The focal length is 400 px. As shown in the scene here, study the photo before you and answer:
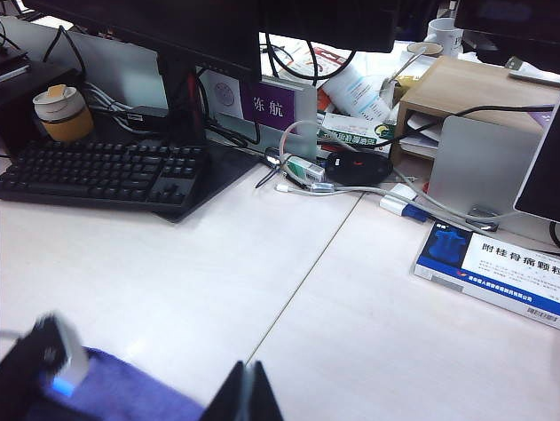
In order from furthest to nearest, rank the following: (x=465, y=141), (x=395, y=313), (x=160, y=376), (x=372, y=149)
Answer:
(x=372, y=149) → (x=465, y=141) → (x=395, y=313) → (x=160, y=376)

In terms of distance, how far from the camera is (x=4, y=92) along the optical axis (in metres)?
0.76

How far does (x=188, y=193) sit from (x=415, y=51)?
0.55 meters

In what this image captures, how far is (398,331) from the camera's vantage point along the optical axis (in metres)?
0.49

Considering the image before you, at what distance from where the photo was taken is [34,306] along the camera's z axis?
0.55 m

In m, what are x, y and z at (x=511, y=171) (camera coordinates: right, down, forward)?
(0.312, -0.052, 0.543)

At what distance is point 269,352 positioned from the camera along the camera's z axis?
47.9cm

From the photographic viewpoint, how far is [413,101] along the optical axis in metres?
0.64

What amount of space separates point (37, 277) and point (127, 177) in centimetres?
20.0

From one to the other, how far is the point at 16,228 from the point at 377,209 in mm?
589

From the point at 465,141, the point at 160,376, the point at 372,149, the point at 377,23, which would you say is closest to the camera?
the point at 160,376

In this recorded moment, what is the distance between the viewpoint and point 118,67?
2.805ft

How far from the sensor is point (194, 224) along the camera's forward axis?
65.0 centimetres

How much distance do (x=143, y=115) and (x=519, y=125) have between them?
663 millimetres

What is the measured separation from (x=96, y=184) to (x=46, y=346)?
0.41m

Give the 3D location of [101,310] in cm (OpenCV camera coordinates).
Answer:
(-23.5, 13.2, 53.8)

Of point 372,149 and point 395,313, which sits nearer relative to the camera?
point 395,313

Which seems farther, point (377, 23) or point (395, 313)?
point (377, 23)

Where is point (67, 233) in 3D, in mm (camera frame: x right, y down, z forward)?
(-337, 36, 650)

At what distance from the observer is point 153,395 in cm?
43.7

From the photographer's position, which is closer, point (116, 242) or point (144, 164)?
point (116, 242)

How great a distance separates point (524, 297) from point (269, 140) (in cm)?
46.4

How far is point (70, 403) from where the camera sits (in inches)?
16.35
